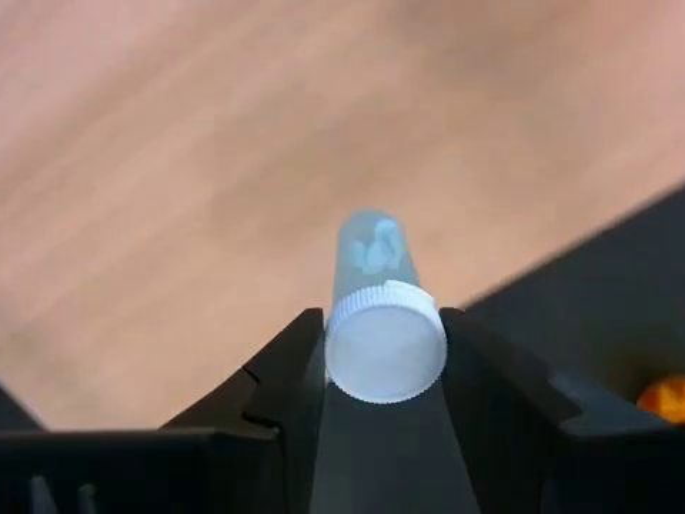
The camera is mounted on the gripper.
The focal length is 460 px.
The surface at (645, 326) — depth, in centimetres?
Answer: It's 23.0 centimetres away.
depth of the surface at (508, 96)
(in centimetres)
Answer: Looks like 15.7 centimetres.
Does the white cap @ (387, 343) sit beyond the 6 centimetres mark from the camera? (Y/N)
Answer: Y
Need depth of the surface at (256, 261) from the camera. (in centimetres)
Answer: It's about 17.9 centimetres away.
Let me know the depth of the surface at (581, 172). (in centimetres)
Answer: Maybe 16.5 centimetres.
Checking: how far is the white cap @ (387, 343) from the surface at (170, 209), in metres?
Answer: Estimated: 0.114 metres.
